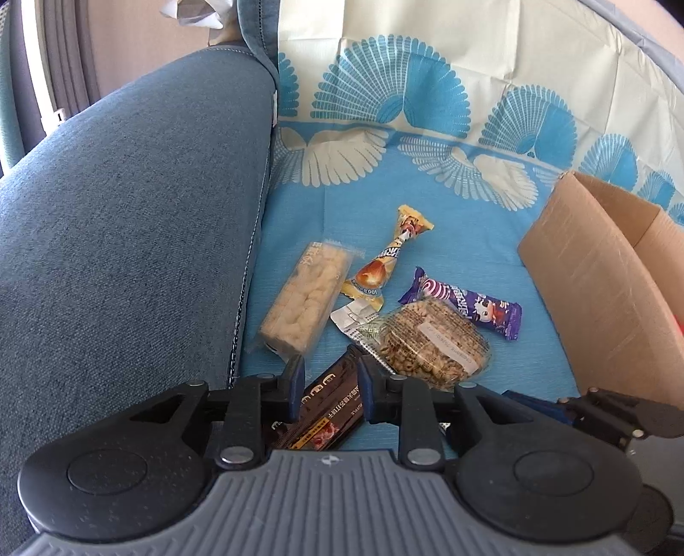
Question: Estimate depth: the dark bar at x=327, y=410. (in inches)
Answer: The camera is 8.0 inches from the dark bar at x=327, y=410.

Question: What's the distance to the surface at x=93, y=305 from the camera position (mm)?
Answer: The camera is 85 millimetres from the surface at x=93, y=305.

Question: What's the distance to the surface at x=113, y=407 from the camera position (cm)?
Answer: Close to 7.6 centimetres.

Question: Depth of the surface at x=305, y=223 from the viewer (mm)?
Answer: It's 348 millimetres away.

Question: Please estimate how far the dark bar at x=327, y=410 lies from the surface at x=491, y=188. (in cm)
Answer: Around 42.6 centimetres, point to point.

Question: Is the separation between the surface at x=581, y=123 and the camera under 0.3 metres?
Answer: No

